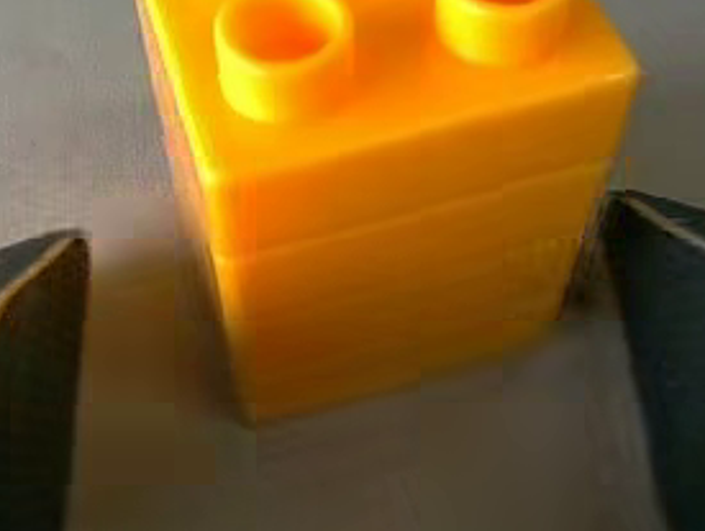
How far away does the point at (91, 529) sit from the point where this was shot (cm)? Just the number.
Answer:
8.8
What's the as-the-crow-flies distance from the point at (242, 383) to the point at (449, 450) (cm)? Just the number.
Answer:
2.0
Work out how far the point at (267, 483) is from the camera's viewpoint. Answer in cm. Just the number.
Answer:
9.1
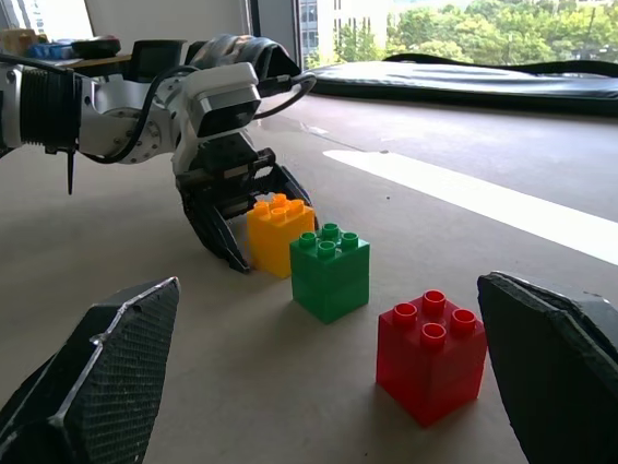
How far away does the point at (430, 247) sit from the point where this was shot (cm)? Just the number.
Answer:
29.1
What's the as-the-crow-flies distance from the point at (430, 247) to the point at (269, 371) (cm)? Just the number.
Answer:
14.5
Work out how far the point at (68, 252) is from the camera's viewpoint. Answer in cm. Just the number.
Answer:
31.1
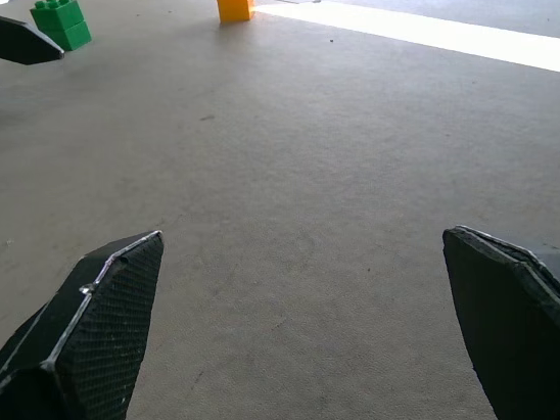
How far away does the point at (30, 122) sit from the point where this was shot (cm)? Just the number.
Answer:
26.9
What's the as-the-crow-flies distance from the point at (325, 268) to the point at (384, 182) (cm)? Just the number.
Answer:
5.6
Work out how far the point at (321, 328) is from the camera's viewpoint. Answer in cm. Just the number.
Answer:
13.3
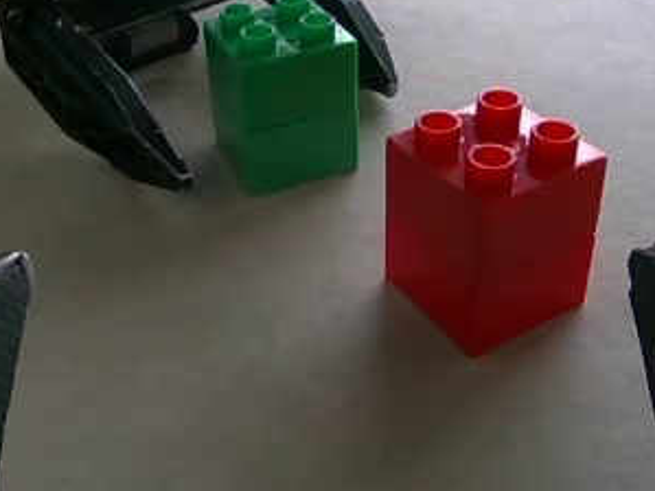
How far away does the point at (171, 294) sit from the point where this was shot (cm)? Just the number.
Answer:
19.5
What's the as-the-crow-flies distance from the point at (171, 294) to the point at (3, 345) (cm)? Just the number.
Answer:
10.4
Work out how far the point at (125, 288) is from the camera's viewpoint. Answer in cm. Just the number.
Answer:
19.6
